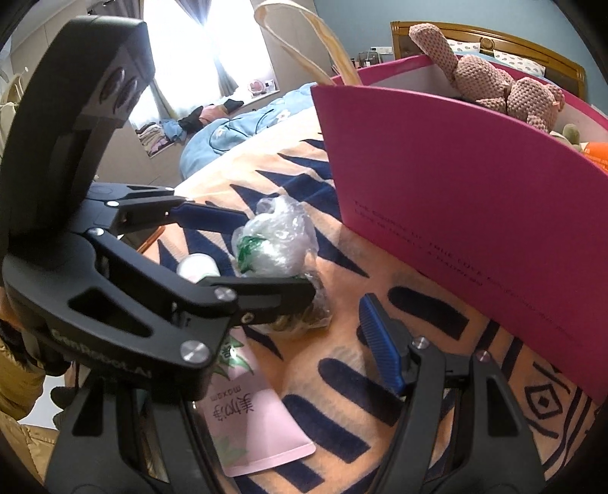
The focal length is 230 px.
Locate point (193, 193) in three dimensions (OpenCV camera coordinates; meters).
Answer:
(-0.137, -0.060, 0.293)

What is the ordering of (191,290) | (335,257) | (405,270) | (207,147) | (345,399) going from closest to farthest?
(191,290)
(345,399)
(405,270)
(335,257)
(207,147)

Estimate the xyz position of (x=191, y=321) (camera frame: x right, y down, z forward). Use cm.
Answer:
(-3.1, 2.5, 6.2)

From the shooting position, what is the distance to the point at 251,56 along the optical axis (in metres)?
1.82

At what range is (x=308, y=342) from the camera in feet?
0.41

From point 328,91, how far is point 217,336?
0.375 feet

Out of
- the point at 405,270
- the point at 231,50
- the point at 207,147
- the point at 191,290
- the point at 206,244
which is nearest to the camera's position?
the point at 191,290

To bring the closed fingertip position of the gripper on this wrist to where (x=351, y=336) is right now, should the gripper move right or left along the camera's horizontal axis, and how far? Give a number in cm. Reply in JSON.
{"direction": "right", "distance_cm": 3.1}

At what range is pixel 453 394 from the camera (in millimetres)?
78

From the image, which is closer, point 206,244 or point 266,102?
point 206,244

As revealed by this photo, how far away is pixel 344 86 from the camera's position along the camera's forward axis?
0.293 ft

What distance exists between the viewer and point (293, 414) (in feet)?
0.32

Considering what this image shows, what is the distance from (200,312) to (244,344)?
0.209 ft

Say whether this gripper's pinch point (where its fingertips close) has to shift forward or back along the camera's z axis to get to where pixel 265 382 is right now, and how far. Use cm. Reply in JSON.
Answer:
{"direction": "back", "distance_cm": 2.7}

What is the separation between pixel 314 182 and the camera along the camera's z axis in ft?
0.72

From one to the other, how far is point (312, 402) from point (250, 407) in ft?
0.10

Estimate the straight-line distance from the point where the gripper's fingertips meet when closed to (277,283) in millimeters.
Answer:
41

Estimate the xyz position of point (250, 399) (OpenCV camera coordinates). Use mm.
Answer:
(-21, 79, 93)

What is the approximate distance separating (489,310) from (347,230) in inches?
4.61

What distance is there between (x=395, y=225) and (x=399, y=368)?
8.5 cm

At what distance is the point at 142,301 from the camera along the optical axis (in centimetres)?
6.6

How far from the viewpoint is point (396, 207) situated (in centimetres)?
11.7

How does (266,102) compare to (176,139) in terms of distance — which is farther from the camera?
(266,102)

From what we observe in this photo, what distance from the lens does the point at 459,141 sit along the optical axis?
0.06 m

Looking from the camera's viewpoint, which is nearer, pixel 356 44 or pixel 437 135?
pixel 437 135

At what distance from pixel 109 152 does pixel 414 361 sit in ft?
7.22

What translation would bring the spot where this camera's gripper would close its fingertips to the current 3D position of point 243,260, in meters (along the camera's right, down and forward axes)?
(-0.030, -0.024, 0.001)
